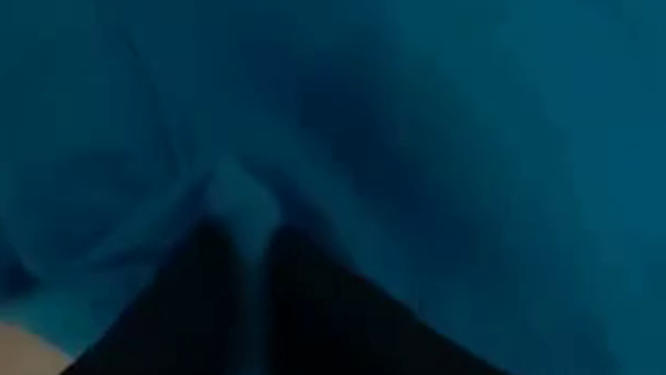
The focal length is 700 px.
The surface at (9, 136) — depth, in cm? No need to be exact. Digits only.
12
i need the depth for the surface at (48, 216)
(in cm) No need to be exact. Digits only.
13
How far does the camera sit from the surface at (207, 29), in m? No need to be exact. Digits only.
0.13
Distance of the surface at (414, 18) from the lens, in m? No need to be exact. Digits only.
0.14
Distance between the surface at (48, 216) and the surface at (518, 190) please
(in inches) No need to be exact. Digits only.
4
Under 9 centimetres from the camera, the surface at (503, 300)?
no
